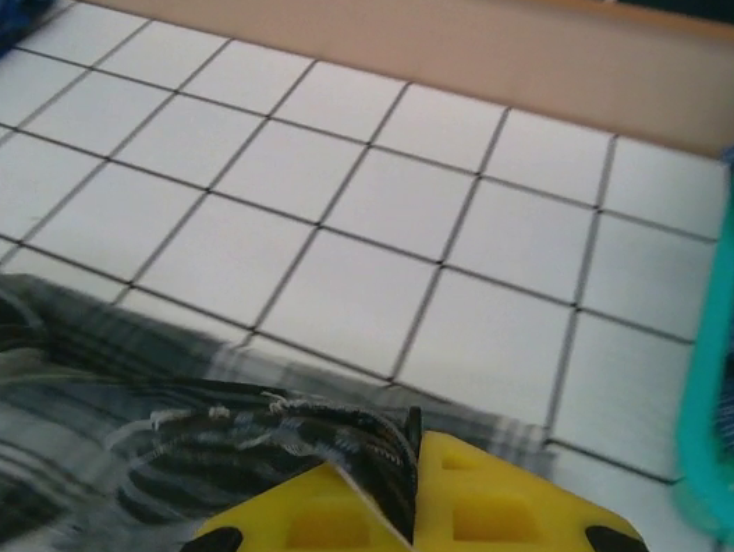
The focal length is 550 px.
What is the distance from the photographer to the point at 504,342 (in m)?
0.365

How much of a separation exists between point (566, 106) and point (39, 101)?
488 millimetres

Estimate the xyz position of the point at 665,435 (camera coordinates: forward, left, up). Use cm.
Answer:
(32.4, -18.1, -9.7)

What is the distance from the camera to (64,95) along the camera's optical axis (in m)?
0.529

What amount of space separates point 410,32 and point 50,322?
373 mm

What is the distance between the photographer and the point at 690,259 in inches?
15.76

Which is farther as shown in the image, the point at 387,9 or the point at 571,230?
the point at 387,9

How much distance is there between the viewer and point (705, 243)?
1.341ft

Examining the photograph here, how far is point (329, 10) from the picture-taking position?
51.1 centimetres

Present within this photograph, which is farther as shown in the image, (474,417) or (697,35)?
(697,35)

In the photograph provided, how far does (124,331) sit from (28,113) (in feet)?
0.972

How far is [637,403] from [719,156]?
264mm

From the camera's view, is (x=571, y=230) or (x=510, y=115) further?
(x=510, y=115)

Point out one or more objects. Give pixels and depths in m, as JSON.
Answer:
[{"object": "teal basket", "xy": [711, 470], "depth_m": 0.210}]

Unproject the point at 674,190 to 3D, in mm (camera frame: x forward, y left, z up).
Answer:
(442, -257, 71)

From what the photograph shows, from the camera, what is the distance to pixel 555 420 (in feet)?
1.091

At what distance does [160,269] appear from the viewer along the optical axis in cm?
40.7

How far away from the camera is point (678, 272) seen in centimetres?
39.4
